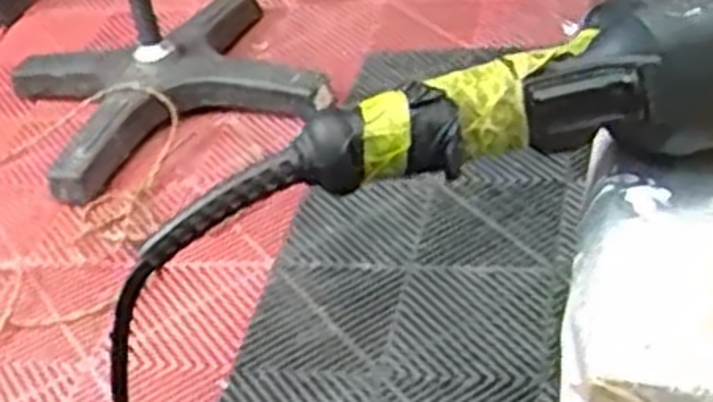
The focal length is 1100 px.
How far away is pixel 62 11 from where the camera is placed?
86.06 inches

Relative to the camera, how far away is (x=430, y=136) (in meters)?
0.444

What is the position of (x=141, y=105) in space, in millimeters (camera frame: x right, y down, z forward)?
(-356, -159, 1875)

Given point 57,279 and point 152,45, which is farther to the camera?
point 152,45

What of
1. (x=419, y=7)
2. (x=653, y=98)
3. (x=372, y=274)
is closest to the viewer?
(x=653, y=98)

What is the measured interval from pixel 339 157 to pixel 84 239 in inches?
50.36

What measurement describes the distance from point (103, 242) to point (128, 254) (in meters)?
0.053

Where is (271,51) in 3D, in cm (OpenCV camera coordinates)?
(-15.7, -27.7, 206.5)

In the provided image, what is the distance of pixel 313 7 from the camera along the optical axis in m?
2.141

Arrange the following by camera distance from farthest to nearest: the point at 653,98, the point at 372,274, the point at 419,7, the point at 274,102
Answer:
1. the point at 419,7
2. the point at 274,102
3. the point at 372,274
4. the point at 653,98

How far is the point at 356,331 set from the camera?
1.421m

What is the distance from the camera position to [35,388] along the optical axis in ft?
4.703

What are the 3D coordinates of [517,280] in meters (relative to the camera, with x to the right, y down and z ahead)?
(0.213, 0.106, 1.444)

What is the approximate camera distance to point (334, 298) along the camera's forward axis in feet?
4.865

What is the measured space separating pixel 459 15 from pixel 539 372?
89.1 cm

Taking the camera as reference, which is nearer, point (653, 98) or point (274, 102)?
point (653, 98)

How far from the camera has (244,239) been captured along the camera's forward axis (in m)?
1.571

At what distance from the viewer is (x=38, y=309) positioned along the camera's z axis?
152.0 cm

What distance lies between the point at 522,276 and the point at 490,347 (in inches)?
4.87

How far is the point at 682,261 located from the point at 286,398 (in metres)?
0.994

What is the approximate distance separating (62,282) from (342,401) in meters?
0.488

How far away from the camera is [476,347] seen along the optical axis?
1.379m

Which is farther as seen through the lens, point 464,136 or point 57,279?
point 57,279
